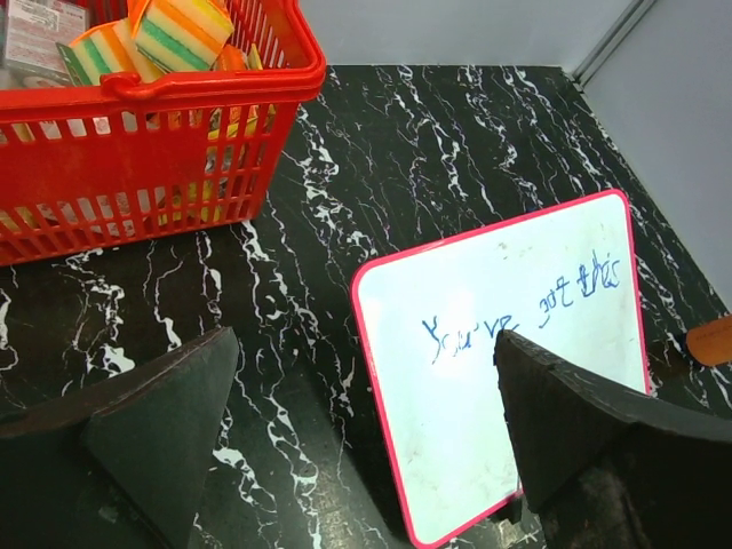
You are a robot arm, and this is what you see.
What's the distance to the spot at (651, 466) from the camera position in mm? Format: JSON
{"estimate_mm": 66}

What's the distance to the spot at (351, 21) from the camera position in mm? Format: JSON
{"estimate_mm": 656}

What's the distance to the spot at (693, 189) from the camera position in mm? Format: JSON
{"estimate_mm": 788}

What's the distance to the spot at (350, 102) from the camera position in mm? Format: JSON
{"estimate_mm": 685}

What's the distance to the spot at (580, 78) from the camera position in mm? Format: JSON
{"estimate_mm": 938}

